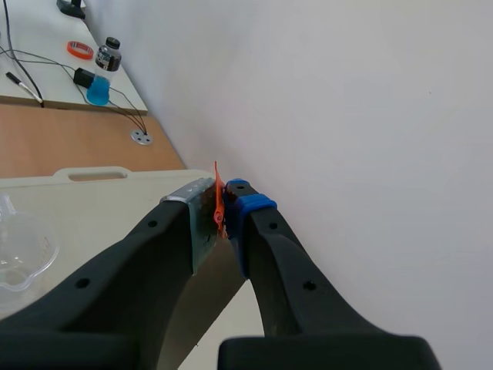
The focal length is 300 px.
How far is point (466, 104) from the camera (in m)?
0.496
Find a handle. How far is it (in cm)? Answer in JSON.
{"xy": [82, 173], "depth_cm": 53.7}
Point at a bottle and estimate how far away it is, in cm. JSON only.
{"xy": [108, 57], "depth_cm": 90.2}
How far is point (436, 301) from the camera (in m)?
0.558
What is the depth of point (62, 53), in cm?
108.7
